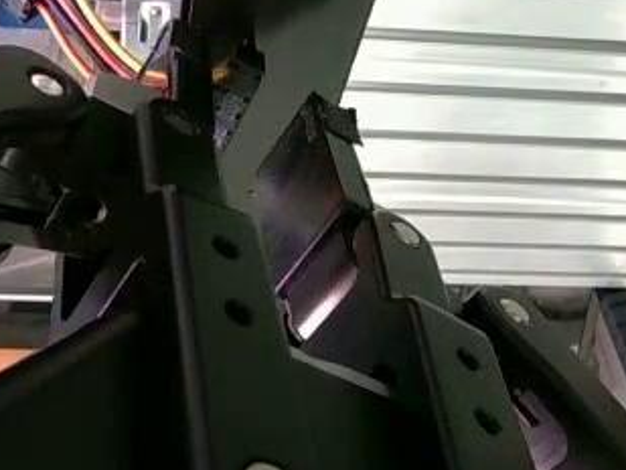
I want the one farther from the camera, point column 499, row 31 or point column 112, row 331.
Point column 499, row 31.
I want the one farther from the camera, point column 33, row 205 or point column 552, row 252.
Point column 552, row 252.
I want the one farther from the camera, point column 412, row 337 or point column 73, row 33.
Point column 73, row 33.
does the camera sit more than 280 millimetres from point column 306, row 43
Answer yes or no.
No.
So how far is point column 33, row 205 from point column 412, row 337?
52 millimetres.
